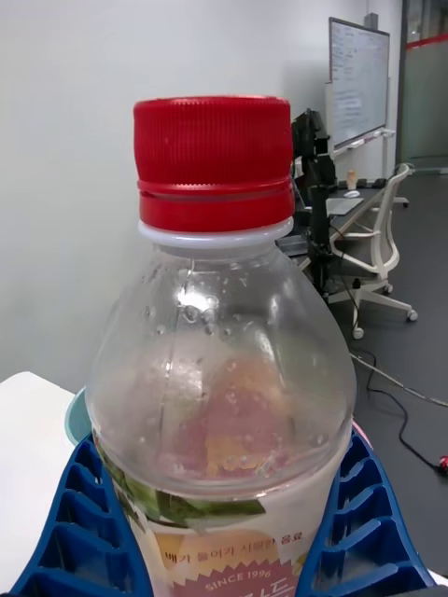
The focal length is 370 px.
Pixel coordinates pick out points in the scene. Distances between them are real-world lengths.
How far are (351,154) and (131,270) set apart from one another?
2.851 m

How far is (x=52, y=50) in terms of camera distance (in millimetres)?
1345

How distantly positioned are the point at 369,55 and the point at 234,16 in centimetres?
188.2

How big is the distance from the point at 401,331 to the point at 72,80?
2124mm

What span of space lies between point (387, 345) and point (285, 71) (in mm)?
2145

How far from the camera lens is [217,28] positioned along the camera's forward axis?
2.048 metres

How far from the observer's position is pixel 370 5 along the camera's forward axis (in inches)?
159.37

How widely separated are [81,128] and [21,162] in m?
0.309

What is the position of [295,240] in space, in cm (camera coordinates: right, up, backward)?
(37.1, 30.3, -181.8)

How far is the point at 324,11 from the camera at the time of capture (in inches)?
123.62

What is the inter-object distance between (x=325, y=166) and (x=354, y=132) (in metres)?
3.091

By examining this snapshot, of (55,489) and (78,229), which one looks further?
(78,229)

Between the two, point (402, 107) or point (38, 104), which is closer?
point (38, 104)

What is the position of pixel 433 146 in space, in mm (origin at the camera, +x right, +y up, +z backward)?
(3247, 2356, -5516)

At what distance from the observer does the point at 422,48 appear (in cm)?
508.8

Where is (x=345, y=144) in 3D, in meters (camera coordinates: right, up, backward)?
(1.109, 1.392, -3.219)

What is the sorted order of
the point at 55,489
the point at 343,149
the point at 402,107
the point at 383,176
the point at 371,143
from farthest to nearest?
the point at 402,107 > the point at 383,176 > the point at 371,143 > the point at 343,149 > the point at 55,489

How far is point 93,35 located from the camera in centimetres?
146.8

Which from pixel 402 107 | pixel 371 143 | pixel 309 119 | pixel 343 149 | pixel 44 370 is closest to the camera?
pixel 309 119

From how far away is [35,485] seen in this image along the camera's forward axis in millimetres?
603

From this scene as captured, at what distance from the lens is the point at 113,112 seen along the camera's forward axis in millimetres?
1592

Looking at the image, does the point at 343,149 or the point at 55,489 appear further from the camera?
the point at 343,149

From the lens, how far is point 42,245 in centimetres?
143.0
